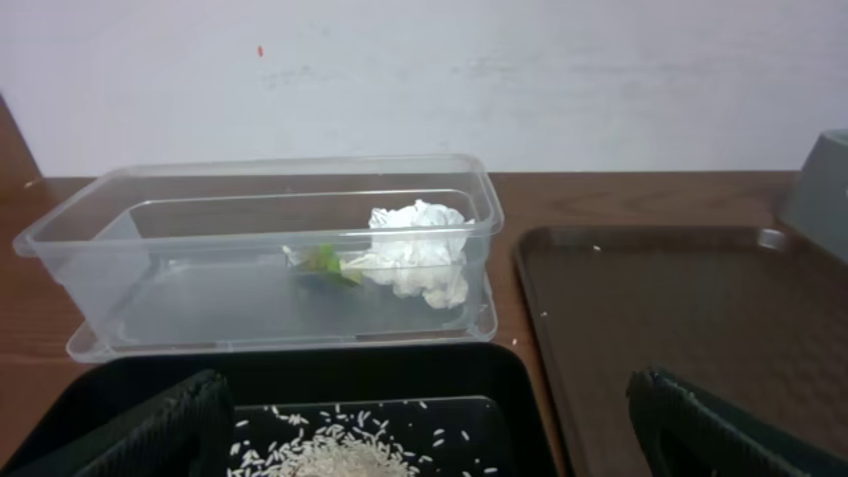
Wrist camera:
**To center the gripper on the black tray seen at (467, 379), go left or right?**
Pretty sure it's right.

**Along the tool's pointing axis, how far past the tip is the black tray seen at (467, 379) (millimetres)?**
Roughly 143 mm ahead of the tips.

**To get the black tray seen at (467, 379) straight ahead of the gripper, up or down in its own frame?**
Move the gripper down.

